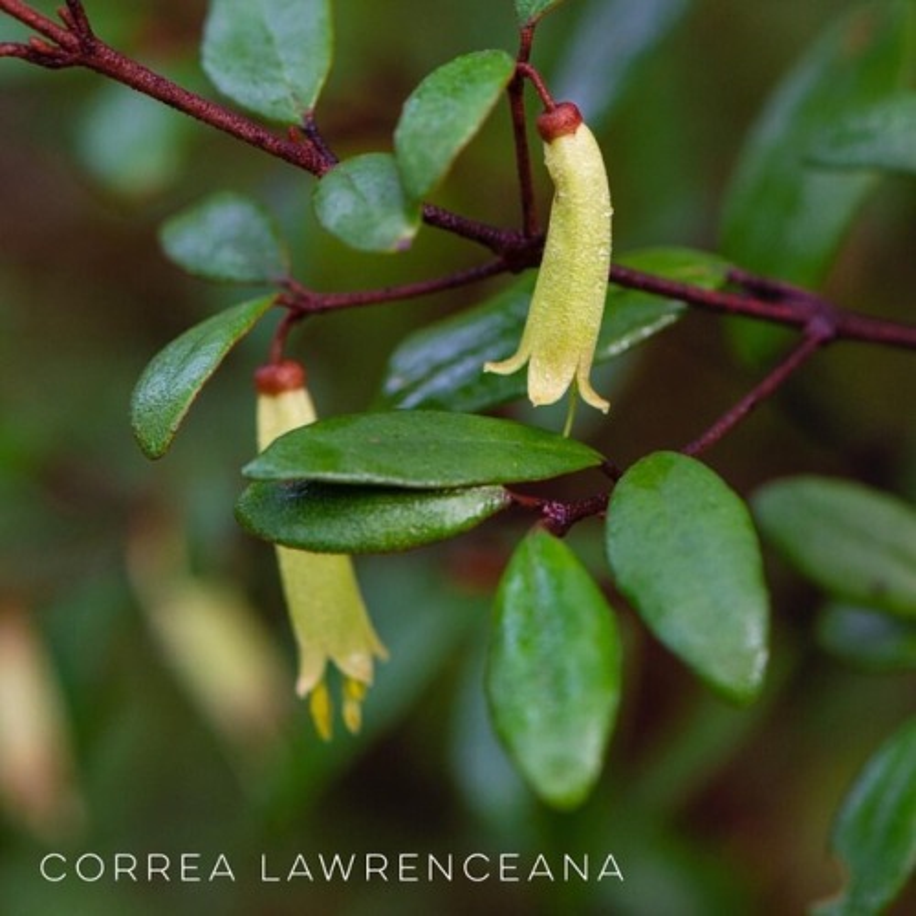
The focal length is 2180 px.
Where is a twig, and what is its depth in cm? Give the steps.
Pixel: (523, 136)
Endpoints: (523, 30), (528, 237)
Apparent size = sqrt((528 - 523)**2 + (237 - 30)**2) = 207 px
Actual size ~ 1.5 cm
Distance from the camera = focal length * actual size / apparent size = 2180 * 1.5 / 207 = 15.8 cm
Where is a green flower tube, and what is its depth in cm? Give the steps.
Pixel: (317, 577)
Endpoints: (273, 365), (354, 731)
Apparent size = sqrt((354 - 273)**2 + (731 - 365)**2) = 375 px
Actual size ~ 3.1 cm
Distance from the camera = focal length * actual size / apparent size = 2180 * 3.1 / 375 = 18.0 cm
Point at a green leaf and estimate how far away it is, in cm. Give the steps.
Pixel: (420, 451)
Endpoints: (244, 469), (596, 451)
Apparent size = sqrt((596 - 244)**2 + (469 - 451)**2) = 352 px
Actual size ~ 2.5 cm
Distance from the camera = focal length * actual size / apparent size = 2180 * 2.5 / 352 = 15.5 cm
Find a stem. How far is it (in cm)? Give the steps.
Pixel: (383, 294)
Endpoints: (283, 305), (504, 270)
Apparent size = sqrt((504 - 283)**2 + (305 - 270)**2) = 224 px
Actual size ~ 1.8 cm
Distance from the camera = focal length * actual size / apparent size = 2180 * 1.8 / 224 = 17.5 cm
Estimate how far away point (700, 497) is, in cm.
15.4
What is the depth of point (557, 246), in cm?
16.2
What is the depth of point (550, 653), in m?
0.148
